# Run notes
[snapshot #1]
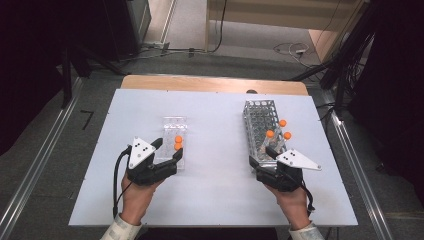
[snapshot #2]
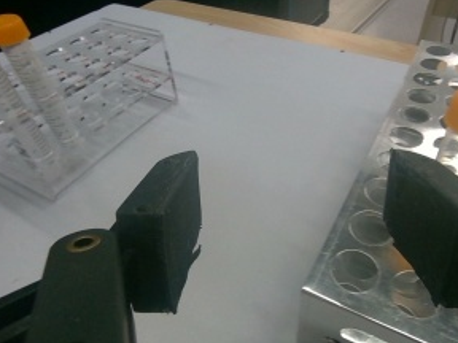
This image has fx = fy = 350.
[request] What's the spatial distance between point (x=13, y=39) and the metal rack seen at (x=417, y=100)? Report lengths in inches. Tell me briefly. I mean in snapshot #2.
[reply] approx 10 inches
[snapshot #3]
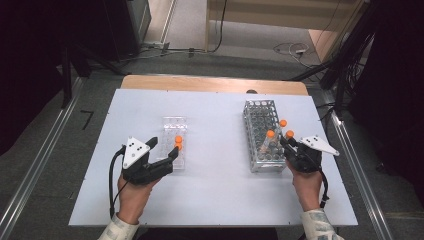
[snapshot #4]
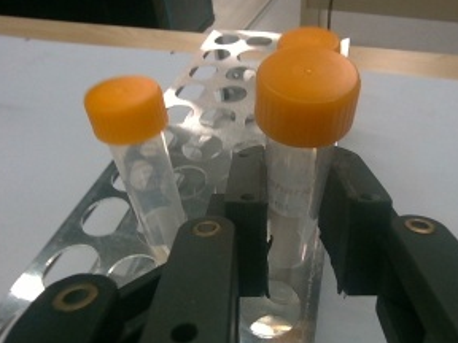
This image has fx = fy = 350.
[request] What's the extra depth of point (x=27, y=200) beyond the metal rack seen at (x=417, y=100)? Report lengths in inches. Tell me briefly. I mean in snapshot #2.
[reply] Something like 3 inches.
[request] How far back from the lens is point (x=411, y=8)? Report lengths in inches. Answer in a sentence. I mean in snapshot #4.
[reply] It's 49 inches away.
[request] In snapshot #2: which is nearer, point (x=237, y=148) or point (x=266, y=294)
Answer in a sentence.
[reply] Point (x=266, y=294) is the nearer one.
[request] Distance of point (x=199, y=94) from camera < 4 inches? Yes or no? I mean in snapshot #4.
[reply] no
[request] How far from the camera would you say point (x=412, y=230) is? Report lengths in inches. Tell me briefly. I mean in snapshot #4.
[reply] Depth: 3 inches.
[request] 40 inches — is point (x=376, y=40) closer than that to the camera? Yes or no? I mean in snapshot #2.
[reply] yes
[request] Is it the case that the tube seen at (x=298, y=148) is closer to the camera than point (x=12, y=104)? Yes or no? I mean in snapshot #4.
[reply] yes
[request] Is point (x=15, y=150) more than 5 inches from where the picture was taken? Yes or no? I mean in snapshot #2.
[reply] yes
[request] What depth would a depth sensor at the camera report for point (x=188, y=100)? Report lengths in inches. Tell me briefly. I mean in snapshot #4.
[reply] Roughly 8 inches from the viewpoint.
